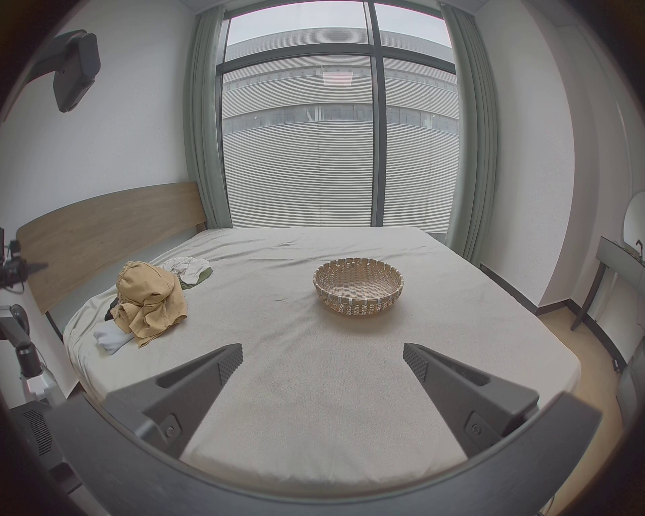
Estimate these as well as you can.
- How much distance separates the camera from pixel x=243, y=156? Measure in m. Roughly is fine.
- 1.37 m.
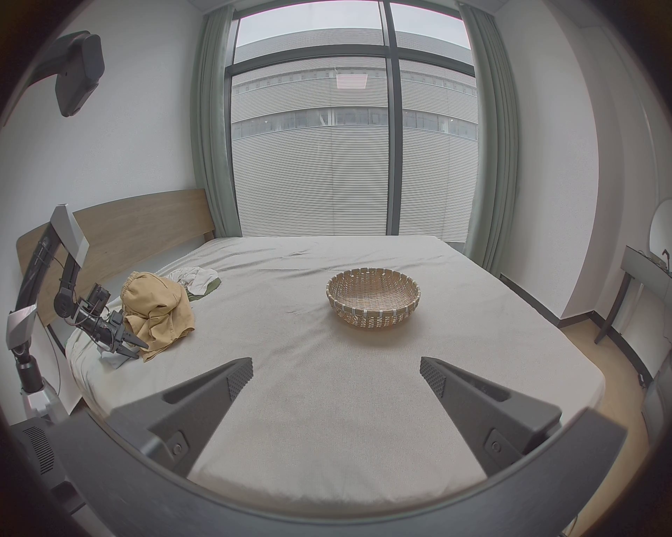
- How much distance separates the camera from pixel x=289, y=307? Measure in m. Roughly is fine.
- 0.57 m.
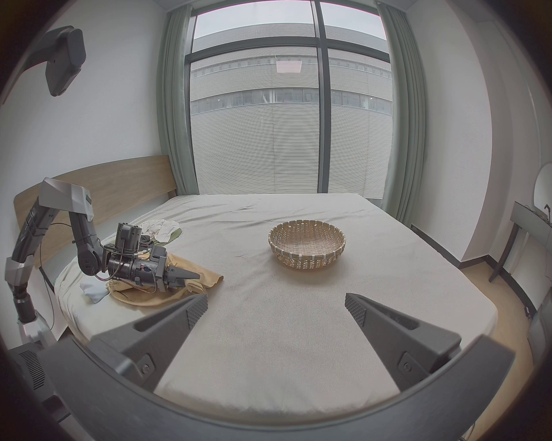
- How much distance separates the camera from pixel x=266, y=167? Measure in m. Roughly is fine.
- 1.48 m.
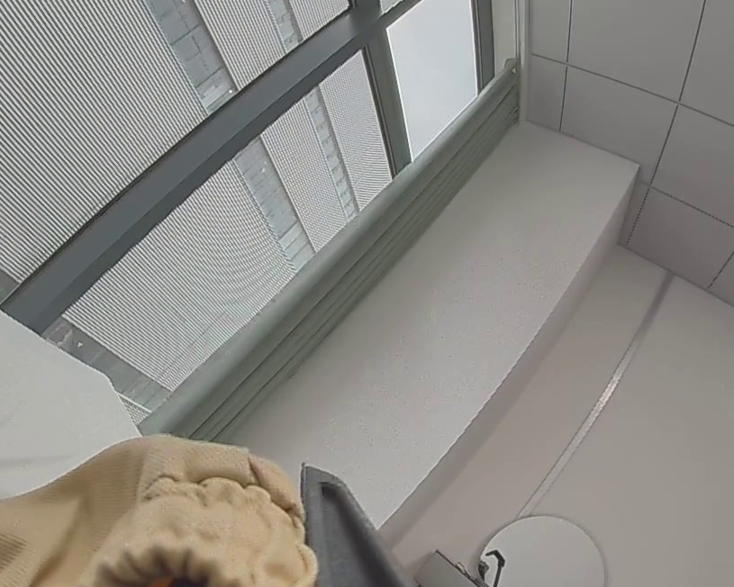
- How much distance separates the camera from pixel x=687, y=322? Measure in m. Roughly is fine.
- 2.64 m.
